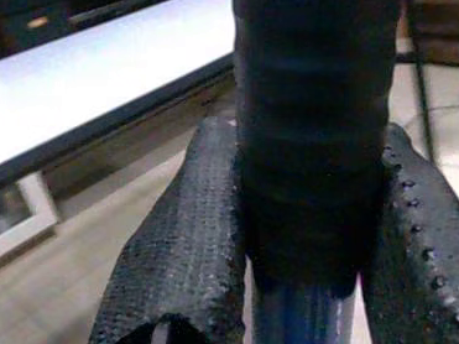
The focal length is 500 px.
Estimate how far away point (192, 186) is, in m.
0.071
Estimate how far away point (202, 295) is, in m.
0.056
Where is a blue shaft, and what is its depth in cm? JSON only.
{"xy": [302, 323], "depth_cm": 8.7}
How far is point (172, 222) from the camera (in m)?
0.064
